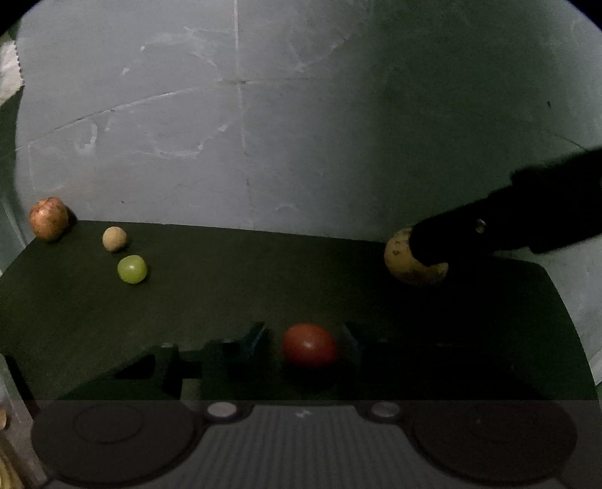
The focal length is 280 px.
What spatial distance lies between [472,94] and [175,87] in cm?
24.7

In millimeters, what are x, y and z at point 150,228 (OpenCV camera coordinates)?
(-176, -36, 280)

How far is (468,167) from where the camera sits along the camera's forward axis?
20.3 cm

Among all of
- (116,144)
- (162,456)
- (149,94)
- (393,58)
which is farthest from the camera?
(116,144)

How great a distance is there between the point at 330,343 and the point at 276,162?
15.7 cm

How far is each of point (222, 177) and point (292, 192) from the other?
6.8 cm

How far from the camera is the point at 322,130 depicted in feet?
0.68

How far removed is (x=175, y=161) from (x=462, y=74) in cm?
26.6

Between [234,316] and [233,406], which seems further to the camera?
[234,316]

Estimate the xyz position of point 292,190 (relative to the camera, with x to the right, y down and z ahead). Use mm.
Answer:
(-12, -64, 246)

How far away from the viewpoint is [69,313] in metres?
0.18

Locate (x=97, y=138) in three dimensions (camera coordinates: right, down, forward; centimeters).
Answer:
(-23.1, -13.6, 22.2)

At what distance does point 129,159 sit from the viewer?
23.9 cm

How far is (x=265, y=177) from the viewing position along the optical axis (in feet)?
0.79

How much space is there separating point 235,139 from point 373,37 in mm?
142

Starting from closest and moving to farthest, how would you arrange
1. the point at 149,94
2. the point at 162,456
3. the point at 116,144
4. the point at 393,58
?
1. the point at 162,456
2. the point at 393,58
3. the point at 149,94
4. the point at 116,144

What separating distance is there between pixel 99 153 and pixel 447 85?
1.148 feet

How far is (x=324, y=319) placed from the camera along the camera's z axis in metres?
0.19

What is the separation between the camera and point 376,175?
0.738ft

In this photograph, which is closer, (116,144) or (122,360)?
(122,360)

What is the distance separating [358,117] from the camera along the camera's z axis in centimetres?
19.5

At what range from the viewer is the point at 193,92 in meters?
0.19

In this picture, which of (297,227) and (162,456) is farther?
(297,227)
